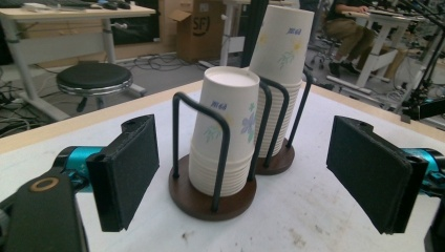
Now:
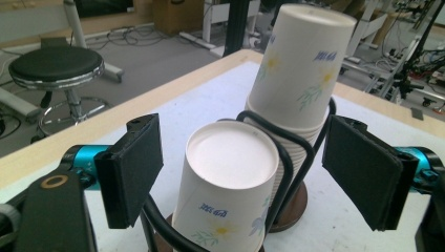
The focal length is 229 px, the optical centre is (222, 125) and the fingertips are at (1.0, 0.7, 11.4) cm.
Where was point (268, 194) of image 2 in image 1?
[252, 102]
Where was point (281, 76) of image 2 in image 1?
[267, 45]
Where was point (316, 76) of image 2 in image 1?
[289, 44]
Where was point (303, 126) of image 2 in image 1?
[284, 82]
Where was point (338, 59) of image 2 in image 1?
[303, 34]
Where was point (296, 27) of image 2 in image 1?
[275, 14]
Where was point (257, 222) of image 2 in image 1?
[246, 122]
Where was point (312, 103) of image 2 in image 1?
[288, 64]
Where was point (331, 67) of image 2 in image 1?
[298, 39]
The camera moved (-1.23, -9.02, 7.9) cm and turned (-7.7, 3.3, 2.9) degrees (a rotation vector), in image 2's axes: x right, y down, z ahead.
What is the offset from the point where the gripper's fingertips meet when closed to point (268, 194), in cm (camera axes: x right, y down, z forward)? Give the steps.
In image 1: (252, 102)
Lens distortion: small
With the camera's turn undone = (252, 102) rotated by (7.7, -3.3, -2.9) degrees = (237, 69)
Disparity in y = 69 - 194 = -125 px
Pixels from centre = 69 - 125 = -56 px
Depth = (focal length × move down - pixels from centre × move ahead) / disparity = (229 × (-9.02) - (-56) × 7.9) / (-125) = (-2065.58 - (-442.4)) / (-125) = -1623.18 / (-125) = 13.0 cm
Right of the camera = (x - centre x) × depth / focal length = (268 - 222) × 13.0 / 229 = 2.6 cm
Down from the camera = (y - centre y) × depth / focal length = (194 - 125) × 13.0 / 229 = 3.9 cm
Offset = (right, down, depth) - fingertips = (2.6, 3.9, 13.0) - (1.0, 0.7, 11.4) = (1.6, 3.2, 1.6) cm
Between the fingers? no
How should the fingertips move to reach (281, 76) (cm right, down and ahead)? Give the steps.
In image 1: (267, 45)
Lens distortion: small
With the camera's turn undone = (267, 45) rotated by (7.7, -3.3, -2.9) degrees = (251, 7)
Disparity in y = 7 - 76 = -69 px
Pixels from centre = 7 - 125 = -118 px
Depth = (focal length × move down - pixels from centre × move ahead) / disparity = (229 × (-9.02) - (-118) × 7.9) / (-69) = (-2065.58 - (-932.2)) / (-69) = -1133.38 / (-69) = 16.4 cm
Right of the camera = (x - centre x) × depth / focal length = (281 - 222) × 16.4 / 229 = 4.2 cm
Down from the camera = (y - centre y) × depth / focal length = (76 - 125) × 16.4 / 229 = -3.5 cm
Offset = (right, down, depth) - fingertips = (4.2, -3.5, 16.4) - (1.0, 0.7, 11.4) = (3.2, -4.2, 5.0) cm
Between the fingers? no
